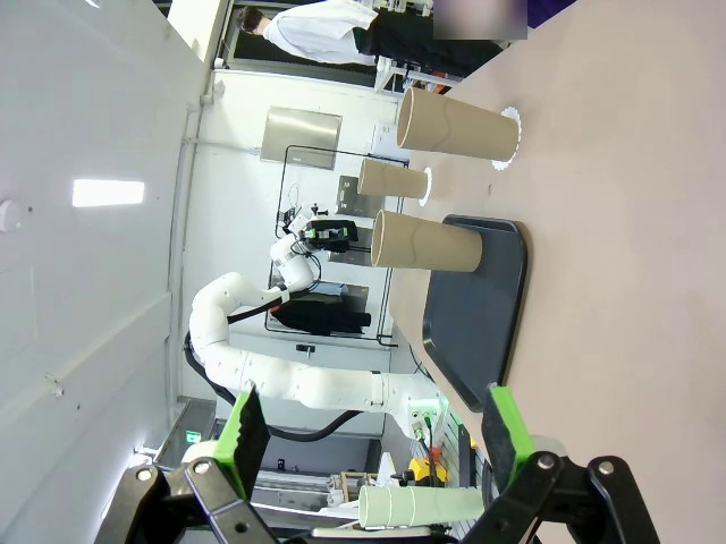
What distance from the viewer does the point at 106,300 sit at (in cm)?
269.7

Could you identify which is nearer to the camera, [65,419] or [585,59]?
[585,59]

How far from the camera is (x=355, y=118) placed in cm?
418.7

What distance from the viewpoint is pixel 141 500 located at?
0.079 metres

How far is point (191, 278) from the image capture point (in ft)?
13.978

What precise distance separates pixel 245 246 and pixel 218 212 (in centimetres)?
48.2

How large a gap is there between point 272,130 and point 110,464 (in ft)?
11.934

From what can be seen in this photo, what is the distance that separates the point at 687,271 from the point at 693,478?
5.76 inches

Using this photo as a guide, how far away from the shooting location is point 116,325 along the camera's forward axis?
2.891 metres

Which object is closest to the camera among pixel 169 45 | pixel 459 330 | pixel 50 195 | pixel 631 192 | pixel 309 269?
pixel 631 192

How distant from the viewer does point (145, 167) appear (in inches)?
120.26

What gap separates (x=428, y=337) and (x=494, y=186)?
0.333 metres

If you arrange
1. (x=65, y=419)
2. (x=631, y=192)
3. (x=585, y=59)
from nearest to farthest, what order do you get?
(x=631, y=192) → (x=585, y=59) → (x=65, y=419)

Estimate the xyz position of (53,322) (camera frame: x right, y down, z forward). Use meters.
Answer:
(-1.946, 0.241, 2.009)

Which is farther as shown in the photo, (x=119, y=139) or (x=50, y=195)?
(x=119, y=139)

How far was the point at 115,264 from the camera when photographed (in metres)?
2.794

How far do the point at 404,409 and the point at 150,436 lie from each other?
3793 millimetres

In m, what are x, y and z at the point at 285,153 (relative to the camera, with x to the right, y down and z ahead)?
(-0.889, -1.384, 4.174)

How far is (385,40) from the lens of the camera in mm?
2061

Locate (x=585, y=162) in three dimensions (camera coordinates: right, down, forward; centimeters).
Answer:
(22.1, -12.3, 36.7)

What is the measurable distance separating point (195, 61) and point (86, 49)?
201.2 cm

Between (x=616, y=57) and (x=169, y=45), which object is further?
(x=169, y=45)

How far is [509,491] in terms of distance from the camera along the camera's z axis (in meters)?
0.081
